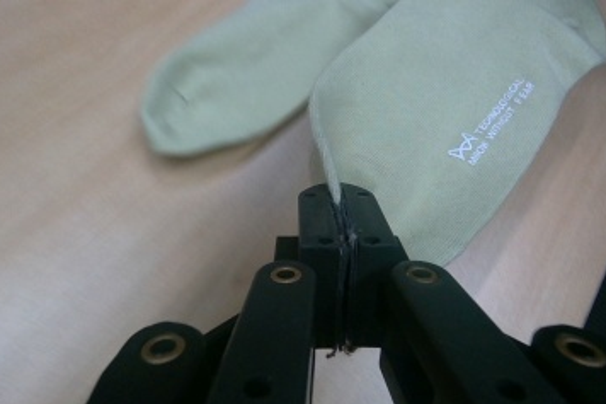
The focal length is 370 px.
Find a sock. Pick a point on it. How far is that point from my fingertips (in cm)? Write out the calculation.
Where the fingertips would meet: at (329, 229), depth ≈ 11.4 cm
Sock: at (436, 98), depth ≈ 12.3 cm
Ahead = object depth - fingertip depth = 12.3 - 11.4 = 0.9 cm
Right of the fingertips ≈ 3.7 cm
Down from the fingertips ≈ -4.3 cm
Straight-line distance = √(ahead² + right² + down²) = √(0.9² + 3.7² + (-4.3)²) = 5.7 cm
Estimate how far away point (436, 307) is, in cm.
6.4
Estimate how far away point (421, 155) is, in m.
0.11
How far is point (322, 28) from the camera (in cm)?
21.3
